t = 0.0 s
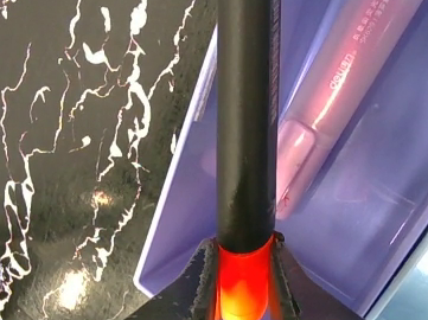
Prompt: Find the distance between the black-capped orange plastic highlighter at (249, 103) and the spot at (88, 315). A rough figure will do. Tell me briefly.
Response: Looks like 0.25 m.

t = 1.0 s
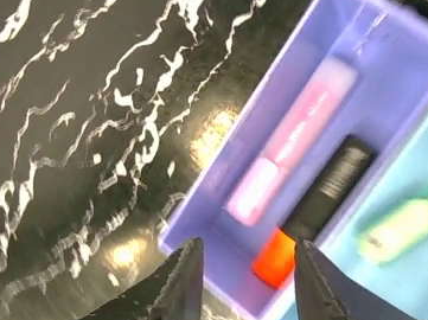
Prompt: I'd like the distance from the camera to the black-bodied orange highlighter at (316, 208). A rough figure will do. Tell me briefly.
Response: Roughly 0.28 m.

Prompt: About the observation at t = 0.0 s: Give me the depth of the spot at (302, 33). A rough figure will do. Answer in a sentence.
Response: That's 0.18 m.

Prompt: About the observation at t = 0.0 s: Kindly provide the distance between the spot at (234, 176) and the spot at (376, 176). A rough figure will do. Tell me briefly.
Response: Best guess: 0.08 m.

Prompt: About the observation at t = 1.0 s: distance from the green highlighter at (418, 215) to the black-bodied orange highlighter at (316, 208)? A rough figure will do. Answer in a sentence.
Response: My estimate is 0.06 m.

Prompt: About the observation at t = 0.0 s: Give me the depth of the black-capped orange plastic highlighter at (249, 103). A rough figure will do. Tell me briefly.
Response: 0.11 m.

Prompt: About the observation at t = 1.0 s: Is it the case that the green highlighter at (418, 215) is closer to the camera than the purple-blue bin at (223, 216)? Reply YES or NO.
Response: YES

